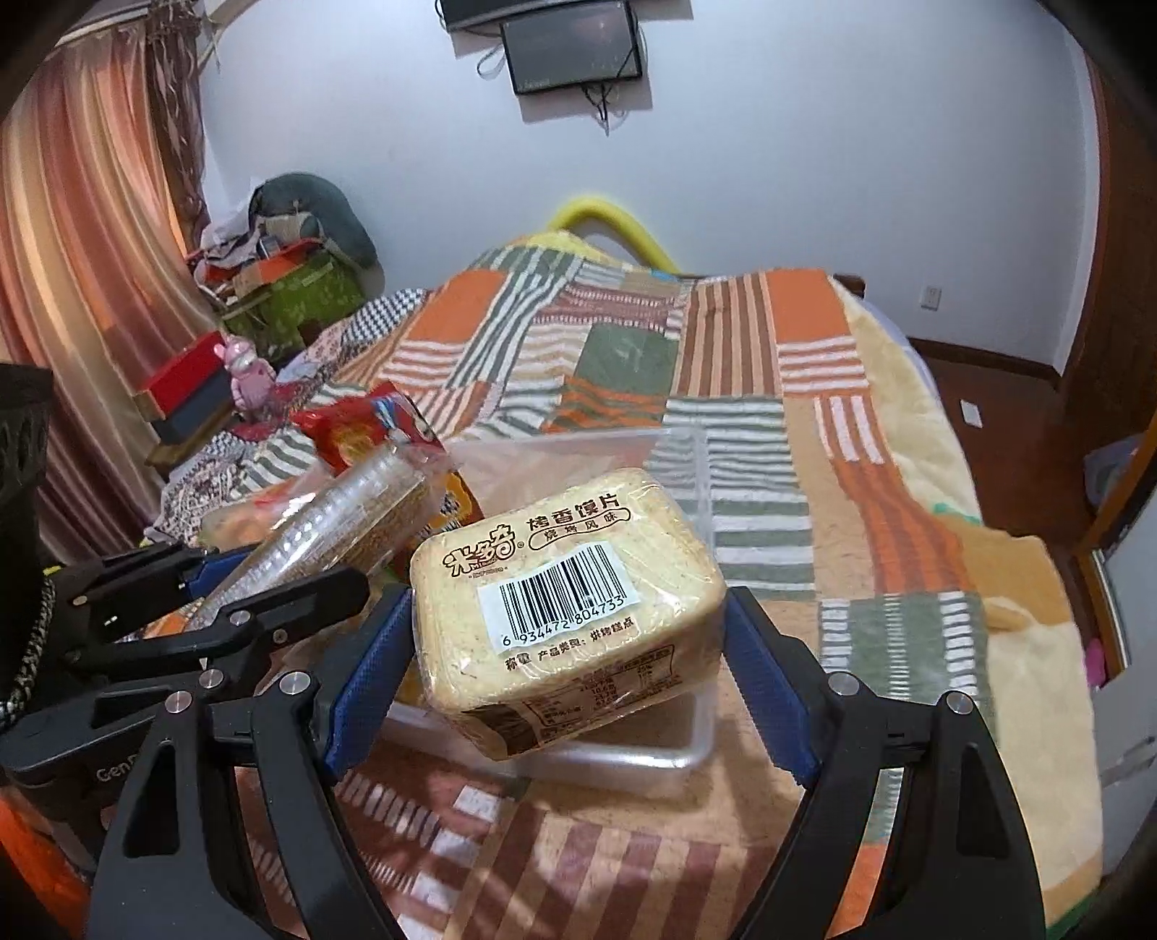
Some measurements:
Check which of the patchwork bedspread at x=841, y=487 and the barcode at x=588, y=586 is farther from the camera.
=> the patchwork bedspread
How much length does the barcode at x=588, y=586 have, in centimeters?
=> about 3.4 cm
